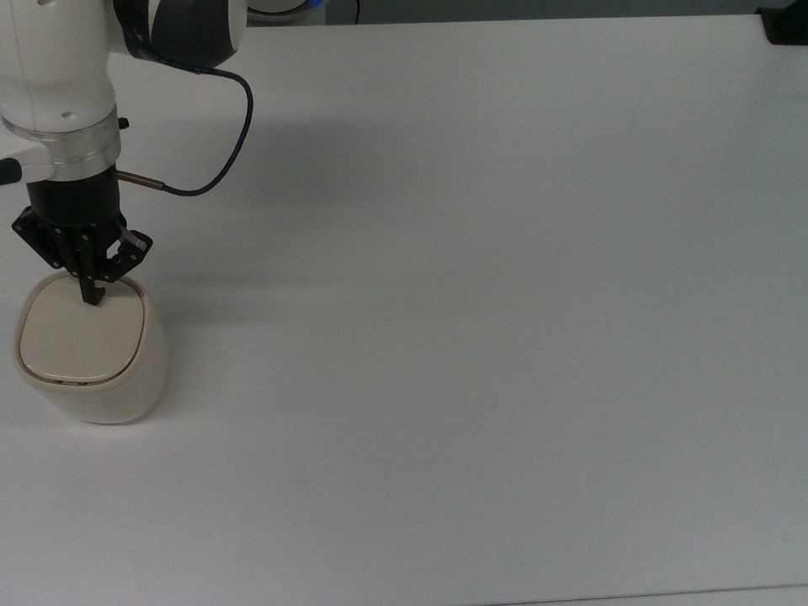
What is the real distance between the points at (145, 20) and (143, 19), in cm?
0.1
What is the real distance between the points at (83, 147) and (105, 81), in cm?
5.3
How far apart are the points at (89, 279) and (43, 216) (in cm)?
9.8
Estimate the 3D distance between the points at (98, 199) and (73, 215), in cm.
2.5
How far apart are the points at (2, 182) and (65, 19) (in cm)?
14.2
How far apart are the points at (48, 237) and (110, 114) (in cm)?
17.7
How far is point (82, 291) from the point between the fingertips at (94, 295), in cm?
2.1
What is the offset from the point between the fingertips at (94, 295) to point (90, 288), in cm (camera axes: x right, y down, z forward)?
0.4, -0.7, -2.6
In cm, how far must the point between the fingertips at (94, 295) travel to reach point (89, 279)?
4.3
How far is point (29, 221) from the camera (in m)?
0.69
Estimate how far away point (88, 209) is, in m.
0.63
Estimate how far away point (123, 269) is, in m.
0.70
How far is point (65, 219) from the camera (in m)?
0.63
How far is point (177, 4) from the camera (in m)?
0.56
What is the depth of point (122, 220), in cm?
67.6
